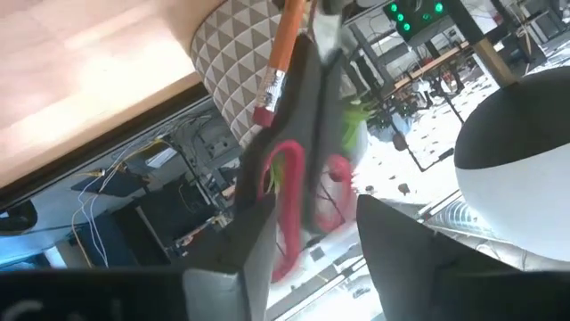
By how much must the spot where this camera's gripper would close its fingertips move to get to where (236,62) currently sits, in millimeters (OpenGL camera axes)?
(-51, 102, -142)

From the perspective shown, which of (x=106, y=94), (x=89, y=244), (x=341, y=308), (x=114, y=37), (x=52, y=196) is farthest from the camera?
(x=89, y=244)

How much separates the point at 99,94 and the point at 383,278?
0.963 ft

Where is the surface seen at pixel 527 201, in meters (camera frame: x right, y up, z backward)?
(0.233, -0.040, -0.272)

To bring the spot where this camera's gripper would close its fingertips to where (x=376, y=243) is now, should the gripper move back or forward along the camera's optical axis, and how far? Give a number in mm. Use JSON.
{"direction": "back", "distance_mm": 25}

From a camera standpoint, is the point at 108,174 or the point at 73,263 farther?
the point at 73,263

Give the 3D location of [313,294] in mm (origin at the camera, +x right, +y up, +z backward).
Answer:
(328, -1488, -3159)

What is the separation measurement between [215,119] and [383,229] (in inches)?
122.91

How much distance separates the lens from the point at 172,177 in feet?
10.339

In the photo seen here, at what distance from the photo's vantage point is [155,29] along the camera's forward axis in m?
0.236

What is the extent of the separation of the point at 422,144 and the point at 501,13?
1.812 metres

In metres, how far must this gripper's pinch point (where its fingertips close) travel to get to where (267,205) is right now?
0.023

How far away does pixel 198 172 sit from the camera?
119.90 inches

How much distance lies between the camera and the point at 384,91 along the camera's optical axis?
10.594 feet

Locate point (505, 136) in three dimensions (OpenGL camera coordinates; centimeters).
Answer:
(21.7, 2.2, -27.8)

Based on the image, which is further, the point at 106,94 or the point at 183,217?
the point at 183,217

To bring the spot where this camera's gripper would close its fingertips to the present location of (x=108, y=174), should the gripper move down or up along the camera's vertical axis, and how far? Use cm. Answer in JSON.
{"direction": "down", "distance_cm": 13.1}

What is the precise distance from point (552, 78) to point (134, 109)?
0.434 meters

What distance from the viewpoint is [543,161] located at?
0.825 feet

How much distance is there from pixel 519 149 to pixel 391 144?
353.9 centimetres

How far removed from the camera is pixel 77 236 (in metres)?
3.638

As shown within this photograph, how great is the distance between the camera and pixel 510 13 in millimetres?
3405

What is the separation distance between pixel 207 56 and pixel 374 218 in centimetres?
23.5

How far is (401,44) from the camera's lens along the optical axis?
324.6cm

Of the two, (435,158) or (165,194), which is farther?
(435,158)

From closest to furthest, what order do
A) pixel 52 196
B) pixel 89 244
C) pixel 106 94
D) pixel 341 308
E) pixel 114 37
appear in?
pixel 114 37 → pixel 106 94 → pixel 52 196 → pixel 341 308 → pixel 89 244

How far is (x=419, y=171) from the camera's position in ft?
11.623
